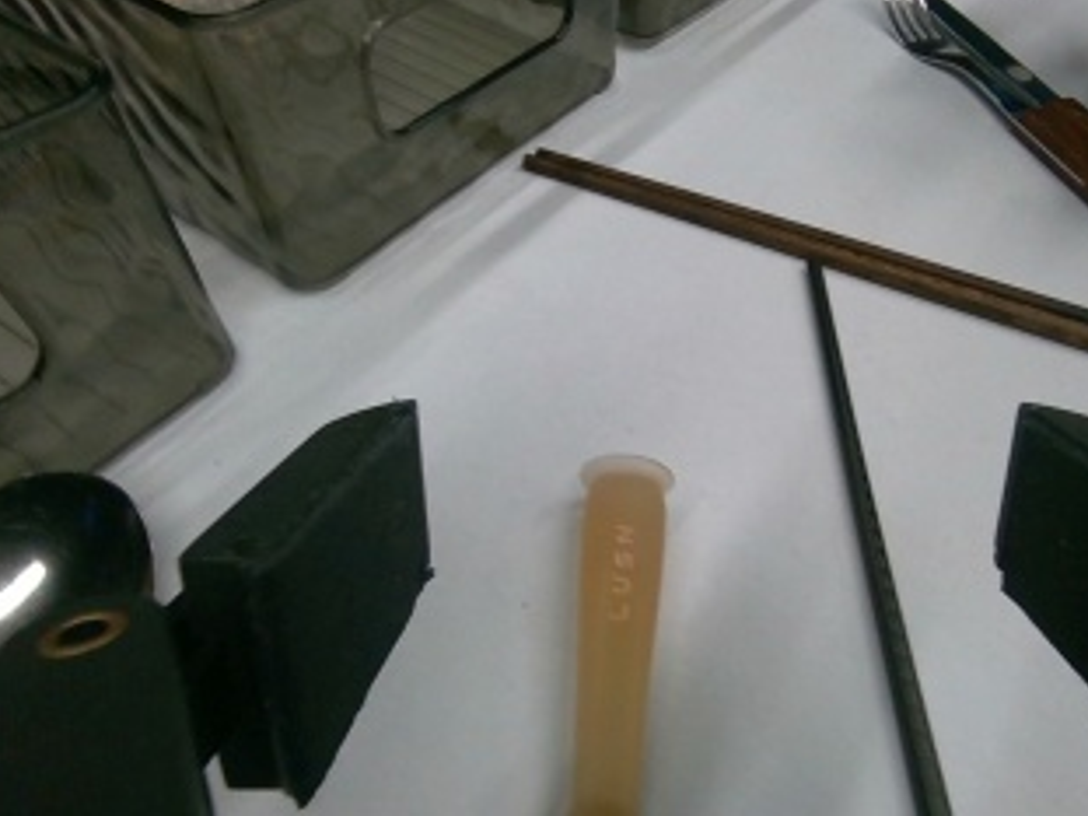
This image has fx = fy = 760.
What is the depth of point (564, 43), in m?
0.246
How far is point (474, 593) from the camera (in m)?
0.161
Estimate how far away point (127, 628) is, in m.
0.060
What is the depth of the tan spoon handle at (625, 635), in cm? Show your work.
Actual span ≈ 1.4 cm
Edge pixels: (579, 634), (652, 637)
Apparent span = √((652 - 579)² + (637 - 634)²) = 73 px
Depth = focal length · actual span / apparent span = 760 · 1.4 / 73 = 14.6 cm
